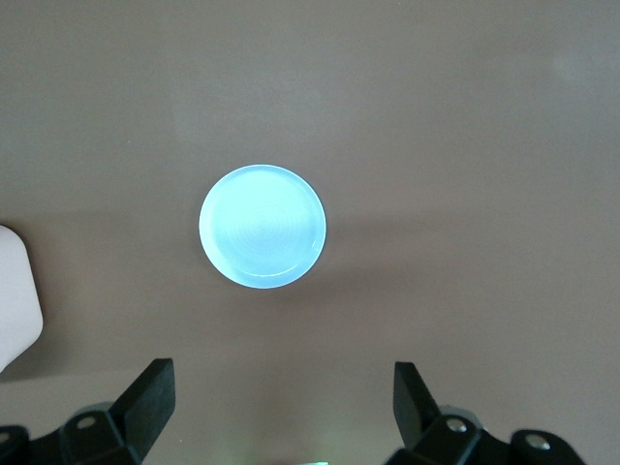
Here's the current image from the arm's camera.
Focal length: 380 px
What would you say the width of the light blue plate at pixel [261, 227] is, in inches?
The light blue plate at pixel [261, 227] is approximately 7.3 inches in width.

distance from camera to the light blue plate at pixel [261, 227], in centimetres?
Along the camera's viewing axis, the light blue plate at pixel [261, 227] is 56.3 centimetres out.

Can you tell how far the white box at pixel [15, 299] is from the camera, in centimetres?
From the viewpoint of this photo, the white box at pixel [15, 299] is 50.7 centimetres away.

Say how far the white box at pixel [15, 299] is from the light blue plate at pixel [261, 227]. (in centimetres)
Straight-line distance, the white box at pixel [15, 299] to the light blue plate at pixel [261, 227]: 34.9 centimetres.

